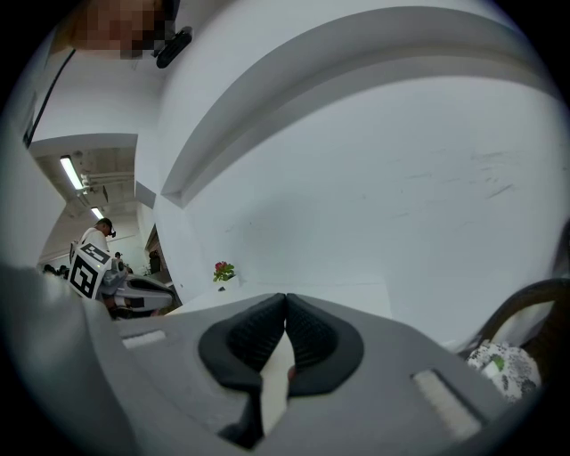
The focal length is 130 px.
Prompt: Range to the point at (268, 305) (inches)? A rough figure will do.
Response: 4 inches

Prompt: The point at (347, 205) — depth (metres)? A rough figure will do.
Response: 0.37 metres

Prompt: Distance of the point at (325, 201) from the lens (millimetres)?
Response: 398 millimetres

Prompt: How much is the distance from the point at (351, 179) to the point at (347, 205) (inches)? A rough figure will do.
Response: 3 inches

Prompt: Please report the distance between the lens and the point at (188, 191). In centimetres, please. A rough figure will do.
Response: 86 centimetres

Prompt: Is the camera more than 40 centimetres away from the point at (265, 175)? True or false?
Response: true

